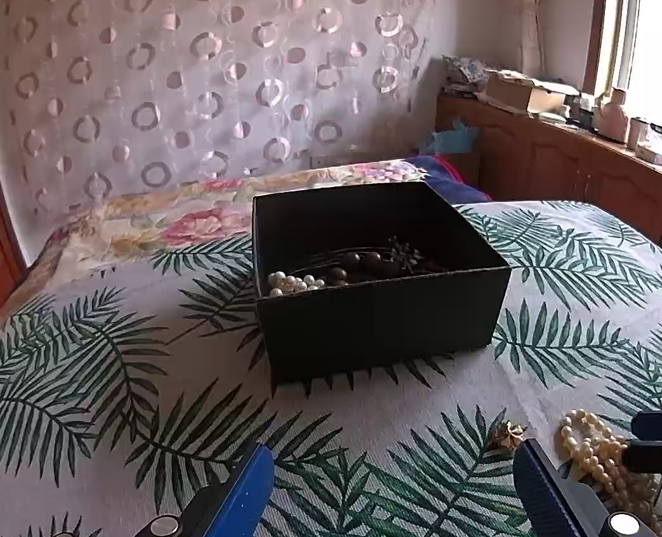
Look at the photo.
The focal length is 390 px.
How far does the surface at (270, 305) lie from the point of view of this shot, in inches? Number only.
6.7

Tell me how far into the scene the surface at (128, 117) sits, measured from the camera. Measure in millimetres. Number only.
1686

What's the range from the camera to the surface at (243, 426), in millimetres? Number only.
176

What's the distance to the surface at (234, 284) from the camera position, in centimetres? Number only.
28.4

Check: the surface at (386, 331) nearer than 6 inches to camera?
Nope

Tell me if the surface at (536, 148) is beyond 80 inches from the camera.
Nope

